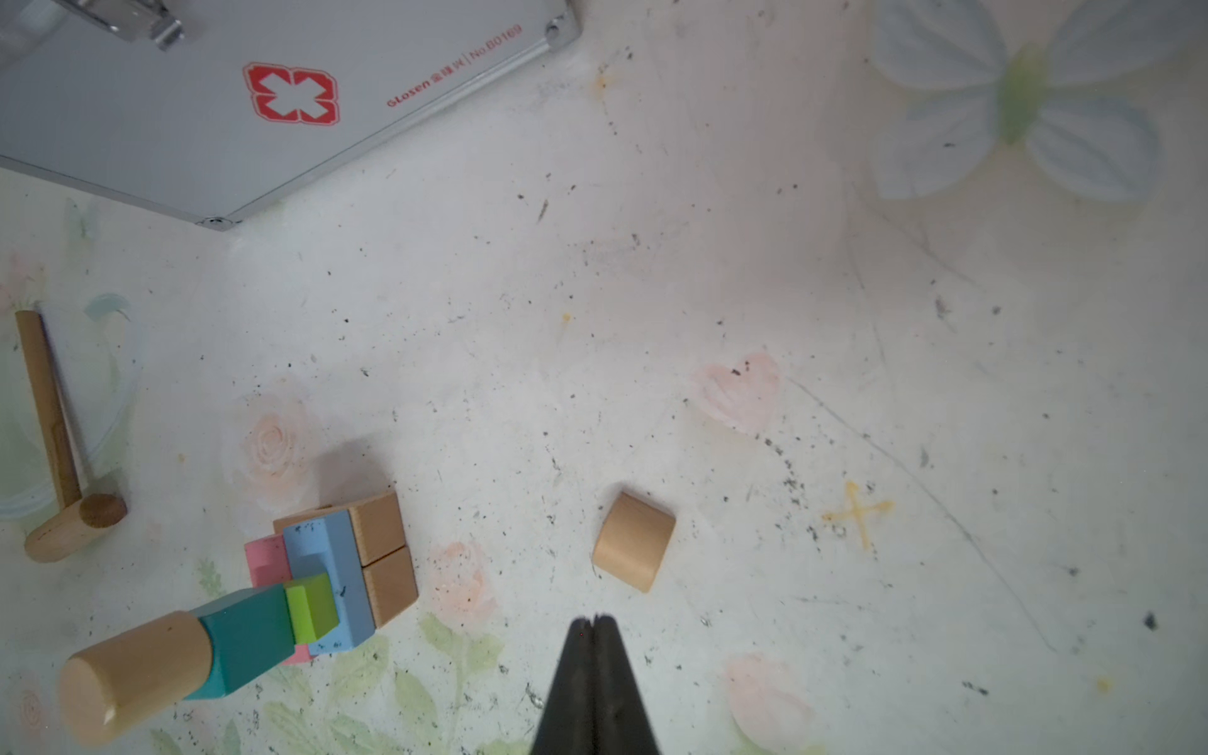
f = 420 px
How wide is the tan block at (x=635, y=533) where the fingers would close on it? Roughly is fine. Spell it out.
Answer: three centimetres
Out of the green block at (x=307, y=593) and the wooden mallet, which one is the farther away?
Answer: the wooden mallet
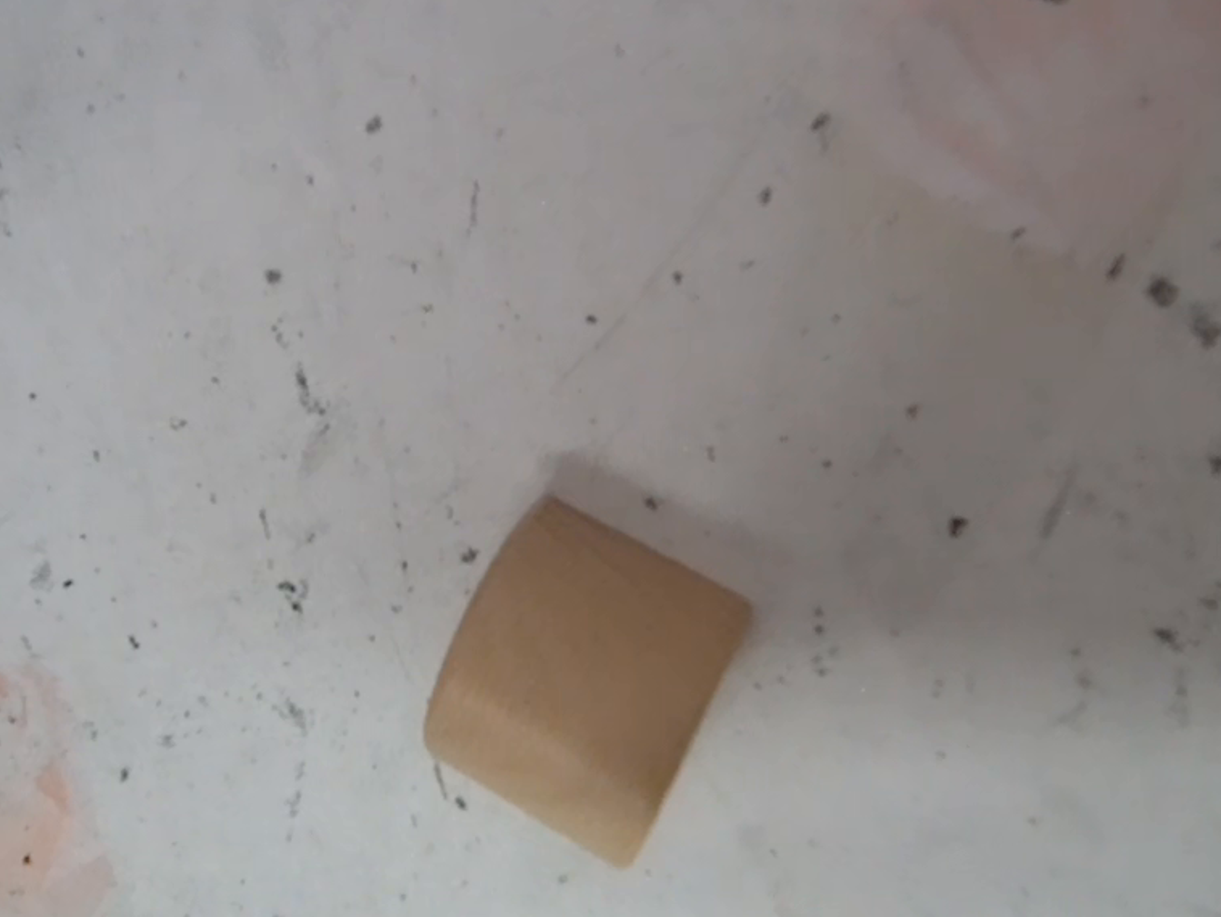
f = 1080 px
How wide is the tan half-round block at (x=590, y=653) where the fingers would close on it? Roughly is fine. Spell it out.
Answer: three centimetres
